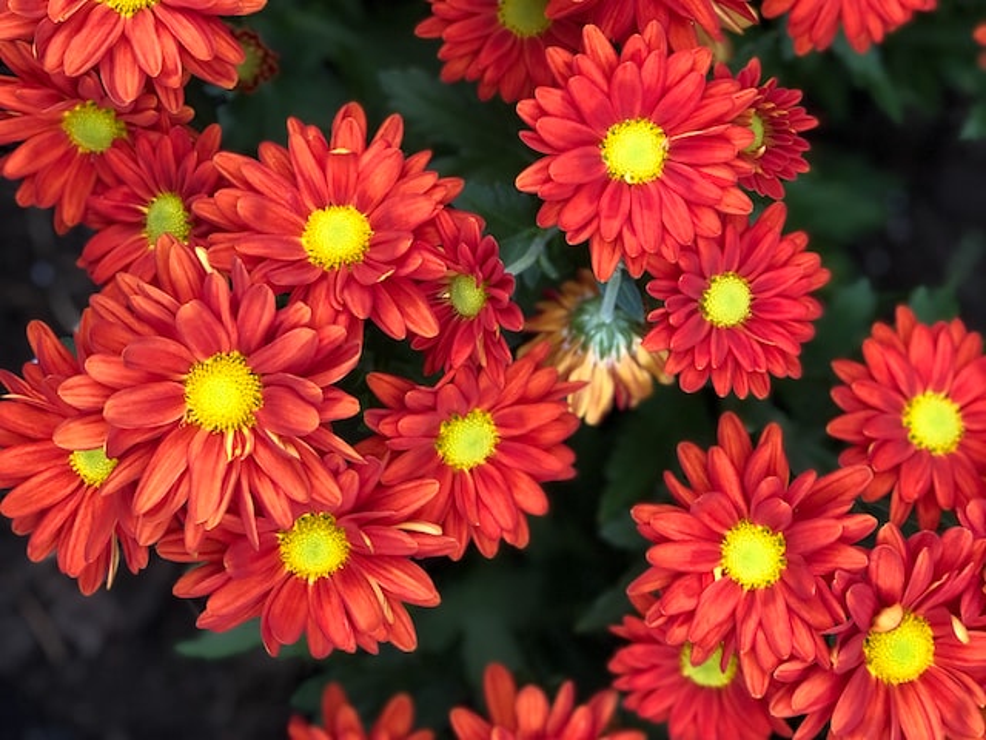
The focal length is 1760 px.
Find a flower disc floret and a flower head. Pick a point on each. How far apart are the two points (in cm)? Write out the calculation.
Flower disc floret: pixel (222, 393), depth ≈ 31.5 cm
Flower head: pixel (751, 552), depth ≈ 34.3 cm
Difference in the image plane ≈ 10.4 cm
Depth difference = 34.3 - 31.5 = 2.8 cm
Total distance = √(difference in the image plane² + depth difference²) = √(10.4² + 2.8²) = 10.8 cm
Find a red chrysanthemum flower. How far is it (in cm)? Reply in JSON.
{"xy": [213, 393], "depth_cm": 31.5}
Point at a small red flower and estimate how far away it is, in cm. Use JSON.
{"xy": [633, 150], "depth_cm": 33.3}
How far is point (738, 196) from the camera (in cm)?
32.9
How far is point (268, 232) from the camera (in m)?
0.328
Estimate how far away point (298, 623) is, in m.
0.335
